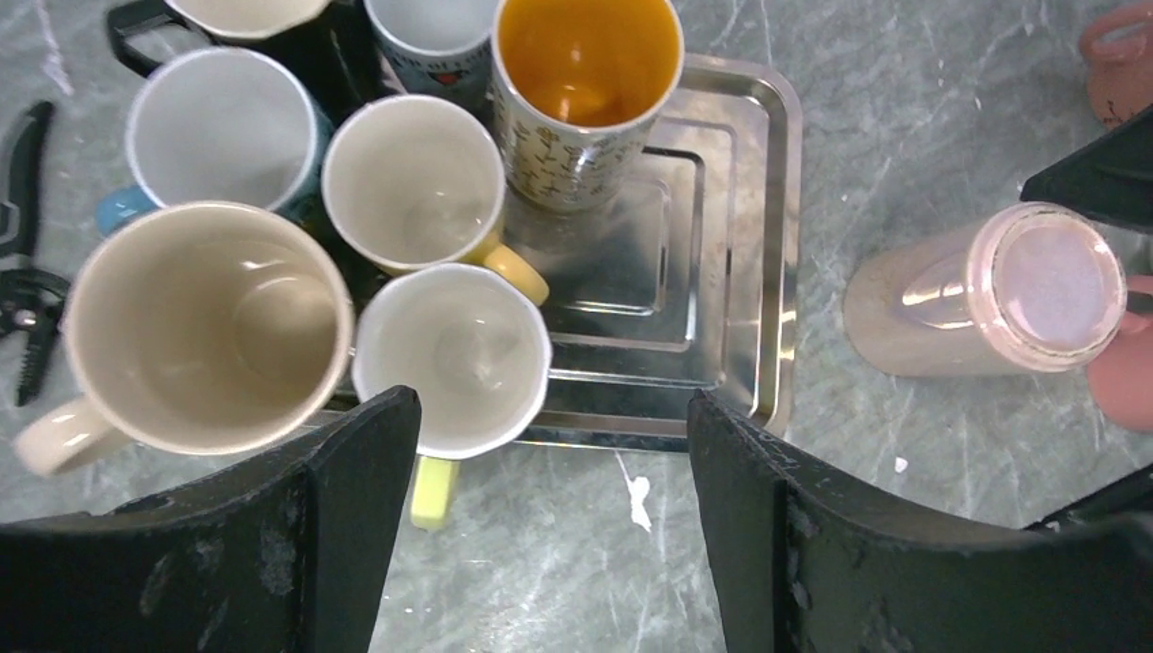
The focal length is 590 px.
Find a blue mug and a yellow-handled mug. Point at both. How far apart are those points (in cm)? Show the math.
Blue mug: pixel (230, 128), depth ≈ 28.2 cm
Yellow-handled mug: pixel (414, 169), depth ≈ 30.9 cm
Difference across the image ≈ 8.3 cm
Depth difference = 30.9 - 28.2 = 2.7 cm
Total distance = √(difference across the image² + depth difference²) = √(8.3² + 2.7²) = 8.7 cm
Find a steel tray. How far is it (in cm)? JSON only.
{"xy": [666, 268], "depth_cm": 37.9}
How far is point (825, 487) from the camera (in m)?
0.08
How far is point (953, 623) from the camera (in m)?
0.05
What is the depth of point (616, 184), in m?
0.34
